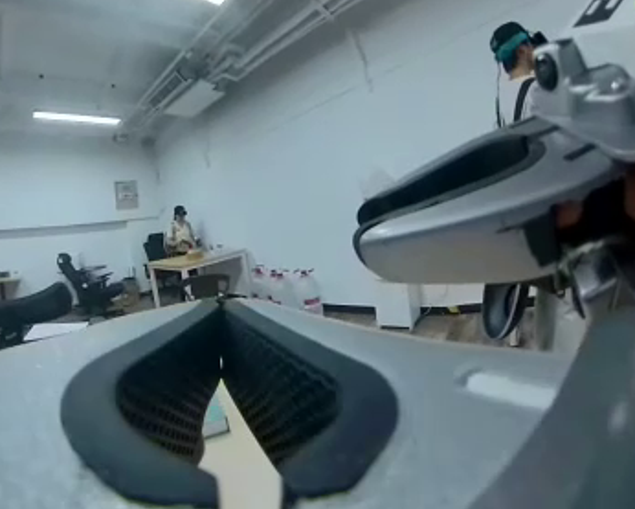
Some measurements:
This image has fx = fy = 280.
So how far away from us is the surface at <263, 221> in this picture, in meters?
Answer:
3.453 m
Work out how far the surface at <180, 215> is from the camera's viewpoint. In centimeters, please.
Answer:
393.2 cm
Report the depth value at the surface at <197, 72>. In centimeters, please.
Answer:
267.3 cm
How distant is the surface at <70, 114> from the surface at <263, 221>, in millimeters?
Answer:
2925 mm
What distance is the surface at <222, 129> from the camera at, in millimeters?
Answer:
3500 mm
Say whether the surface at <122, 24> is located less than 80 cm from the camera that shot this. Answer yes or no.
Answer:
no
